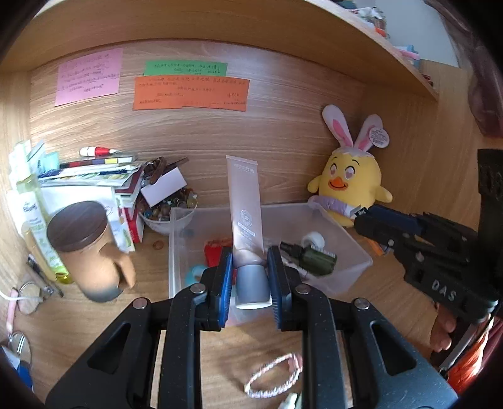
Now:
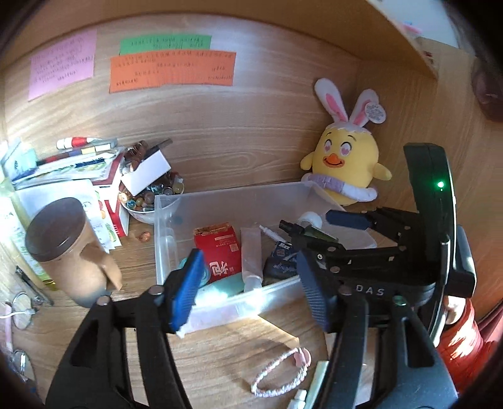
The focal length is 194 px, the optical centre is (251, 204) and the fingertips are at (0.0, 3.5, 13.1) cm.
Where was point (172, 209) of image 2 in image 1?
[185, 221]
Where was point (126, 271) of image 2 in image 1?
[138, 274]
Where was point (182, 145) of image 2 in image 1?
[198, 164]
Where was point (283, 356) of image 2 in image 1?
[277, 360]
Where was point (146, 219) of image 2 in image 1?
[161, 228]
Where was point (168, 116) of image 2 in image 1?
[187, 136]
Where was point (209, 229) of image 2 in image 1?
[218, 242]
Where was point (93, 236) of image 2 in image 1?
[112, 238]
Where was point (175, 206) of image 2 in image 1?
[189, 218]
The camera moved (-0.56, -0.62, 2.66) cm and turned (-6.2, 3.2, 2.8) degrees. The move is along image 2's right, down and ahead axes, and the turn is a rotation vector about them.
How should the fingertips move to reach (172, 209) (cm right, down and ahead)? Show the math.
In image 1: (185, 221)
Lens distortion: small
Corrected for the turn = (185, 221) rotated by (6.2, -3.2, -2.8) degrees = (173, 204)
Parallax in y = 204 - 209 = -5 px, too small to triangulate
Depth by eye ≈ 25.4 cm
Right of the camera ≈ -11.1 cm
Down from the camera ≈ 0.7 cm
From the fingertips = (right, down, depth) - fingertips = (-11.1, 0.7, 25.4) - (0.0, 3.5, 13.1) = (-11.1, -2.8, 12.3) cm
Would the fingertips close on that exact spot? no
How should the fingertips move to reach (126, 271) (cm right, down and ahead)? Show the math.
In image 1: (138, 274)
Lens distortion: significant, but it mostly cancels in the depth
Corrected for the turn = (138, 274) rotated by (6.2, -3.2, -2.8) degrees = (130, 259)
Parallax in y = 259 - 271 = -12 px
Pixels from centre = 259 - 204 = 55 px
Depth = (focal length · move down - pixels from centre · move ahead) / parallax = (194 · (-0.62) - 55 · 2.66) / (-12) = (-120.28 - 146.3) / (-12) = -266.58 / (-12) = 22.2 cm
Right of the camera ≈ -17.8 cm
Down from the camera ≈ 9.6 cm
From the fingertips = (right, down, depth) - fingertips = (-17.8, 9.6, 22.2) - (0.0, 3.5, 13.1) = (-17.8, 6.1, 9.1) cm
Would the fingertips close on that exact spot? no
